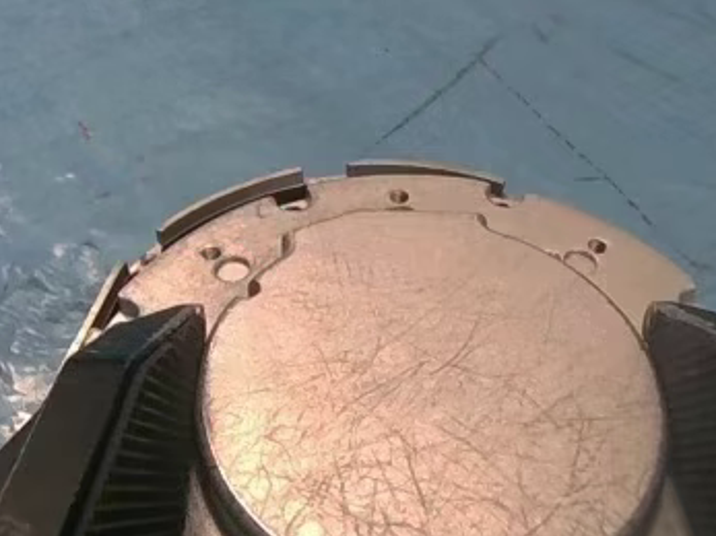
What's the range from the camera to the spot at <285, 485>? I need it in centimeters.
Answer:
8.9 centimeters
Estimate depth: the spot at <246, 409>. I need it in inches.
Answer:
3.8 inches
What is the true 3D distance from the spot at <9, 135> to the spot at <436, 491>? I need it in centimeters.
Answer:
16.3 centimeters
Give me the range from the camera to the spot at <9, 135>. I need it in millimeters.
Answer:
205 millimeters
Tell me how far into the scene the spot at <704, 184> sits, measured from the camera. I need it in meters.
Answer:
0.199 meters
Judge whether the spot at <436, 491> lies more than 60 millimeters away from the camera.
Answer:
yes
